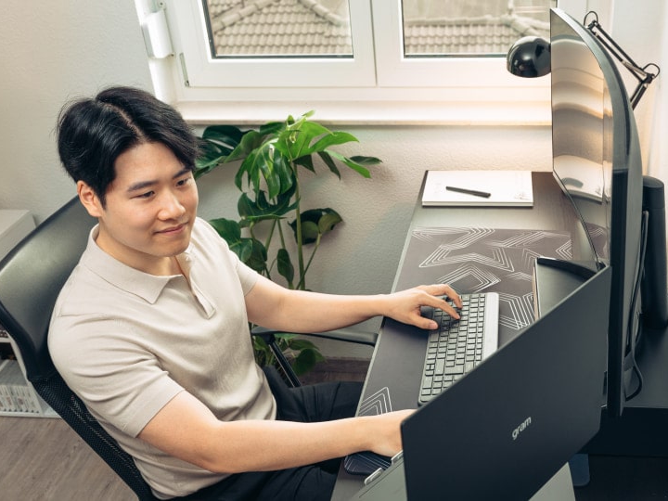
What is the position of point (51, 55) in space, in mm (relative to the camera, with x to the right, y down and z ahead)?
(-870, -602, 2329)

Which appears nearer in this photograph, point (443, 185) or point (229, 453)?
point (229, 453)

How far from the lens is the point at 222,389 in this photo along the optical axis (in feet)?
4.83

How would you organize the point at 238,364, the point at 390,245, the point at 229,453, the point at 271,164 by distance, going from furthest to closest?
the point at 390,245 > the point at 271,164 > the point at 238,364 > the point at 229,453

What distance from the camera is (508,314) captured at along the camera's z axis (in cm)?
147

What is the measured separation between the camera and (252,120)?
2313 millimetres

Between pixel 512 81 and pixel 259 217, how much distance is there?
2.80 feet

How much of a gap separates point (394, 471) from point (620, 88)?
611 mm

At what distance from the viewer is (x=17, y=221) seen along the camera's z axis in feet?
8.10

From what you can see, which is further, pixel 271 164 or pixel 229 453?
pixel 271 164

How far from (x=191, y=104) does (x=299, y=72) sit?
1.25 feet

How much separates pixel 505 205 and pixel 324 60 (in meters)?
0.76

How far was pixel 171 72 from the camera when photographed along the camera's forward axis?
2.42 m

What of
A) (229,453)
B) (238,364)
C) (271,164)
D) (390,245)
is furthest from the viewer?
(390,245)

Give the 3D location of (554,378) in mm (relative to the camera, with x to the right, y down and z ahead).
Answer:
(258, 150, 869)

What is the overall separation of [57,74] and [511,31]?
55.1 inches

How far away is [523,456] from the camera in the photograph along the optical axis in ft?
2.92

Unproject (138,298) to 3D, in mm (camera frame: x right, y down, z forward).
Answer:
(-347, 85, 1338)

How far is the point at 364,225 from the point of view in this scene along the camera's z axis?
95.7 inches

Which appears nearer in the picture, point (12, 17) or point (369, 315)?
point (369, 315)

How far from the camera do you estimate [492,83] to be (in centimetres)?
224

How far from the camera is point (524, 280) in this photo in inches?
62.7

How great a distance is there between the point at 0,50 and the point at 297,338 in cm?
130
